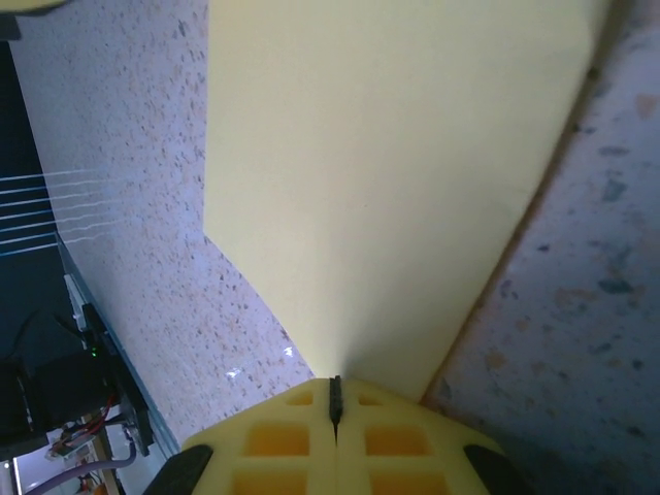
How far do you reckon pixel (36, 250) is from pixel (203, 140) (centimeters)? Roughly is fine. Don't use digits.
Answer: Sixty-three centimetres.
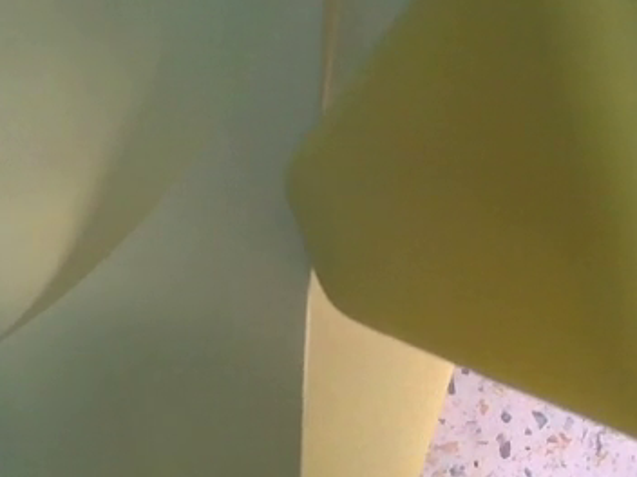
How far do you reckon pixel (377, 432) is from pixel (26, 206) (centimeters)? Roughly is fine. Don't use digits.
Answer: Seven centimetres.
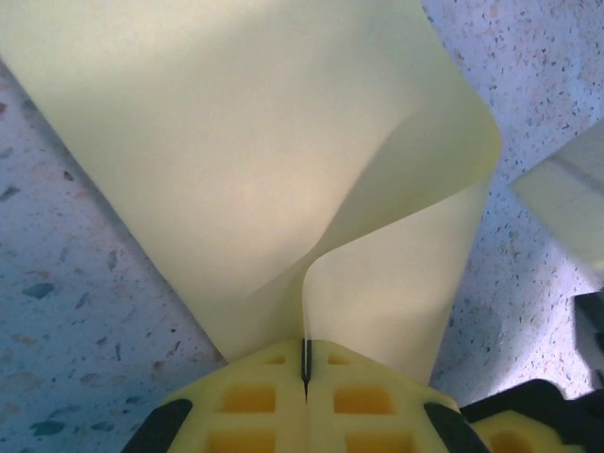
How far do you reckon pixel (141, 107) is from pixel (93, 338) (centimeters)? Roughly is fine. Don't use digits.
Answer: Five centimetres.
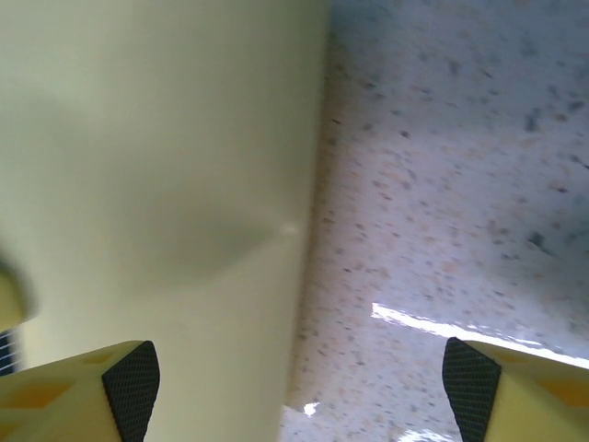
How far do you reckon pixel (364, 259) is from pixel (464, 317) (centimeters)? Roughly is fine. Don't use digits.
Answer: Four centimetres.
